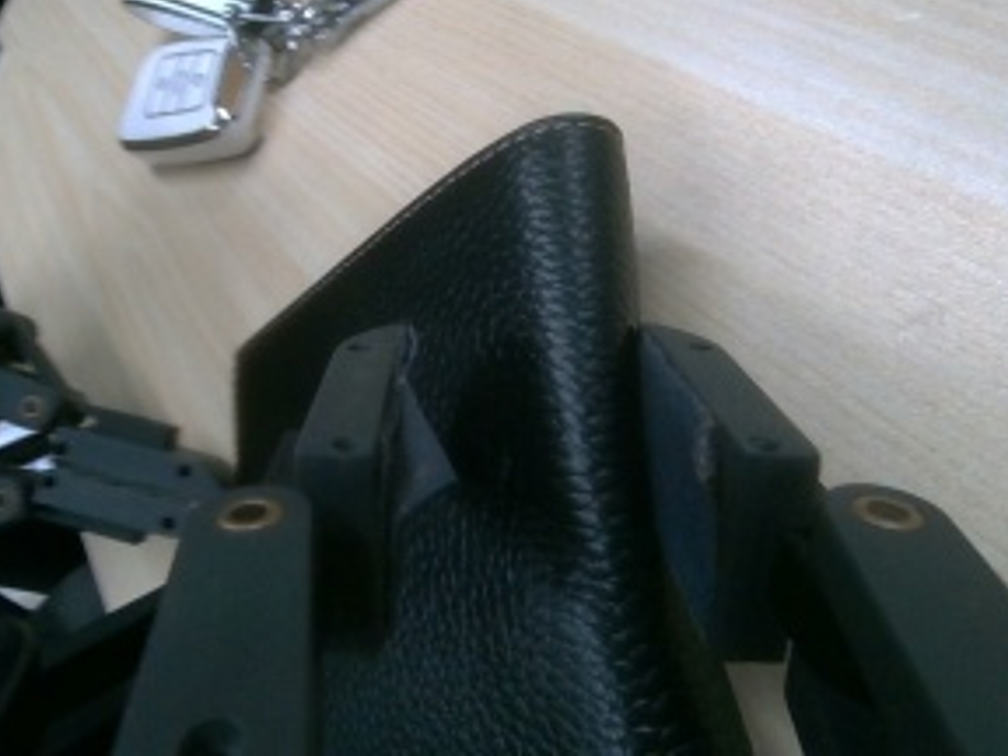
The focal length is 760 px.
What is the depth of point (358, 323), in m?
0.144
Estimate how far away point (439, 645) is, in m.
0.099
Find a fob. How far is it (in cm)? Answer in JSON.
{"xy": [190, 117], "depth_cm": 22.3}
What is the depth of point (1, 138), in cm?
38.1
